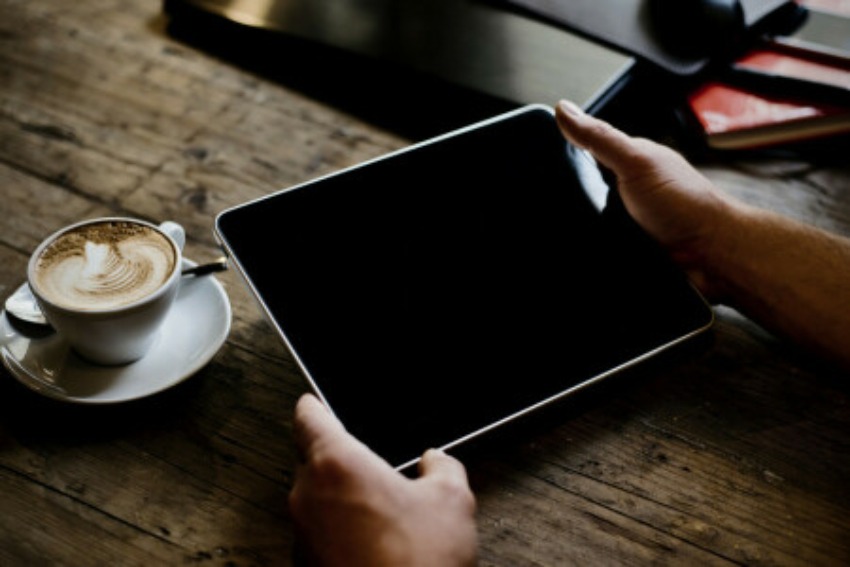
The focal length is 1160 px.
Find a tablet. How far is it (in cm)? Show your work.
Location: (458, 284)
Edge pixels: (250, 288), (680, 276)
Apparent size = √((680 − 250)² + (288 − 276)²) = 430 px
True size ≈ 26.8 cm
Depth = focal length × true size / apparent size = 1160 × 26.8 / 430 = 72.3 cm
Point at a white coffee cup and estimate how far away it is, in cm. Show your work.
Location: (112, 320)
Edge pixels: (63, 337), (184, 237)
Apparent size = √((184 − 63)² + (337 − 237)²) = 157 px
True size ≈ 9.4 cm
Depth = focal length × true size / apparent size = 1160 × 9.4 / 157 = 69.5 cm
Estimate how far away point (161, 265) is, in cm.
71.7
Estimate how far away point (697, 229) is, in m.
0.80
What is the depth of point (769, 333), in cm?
78.3
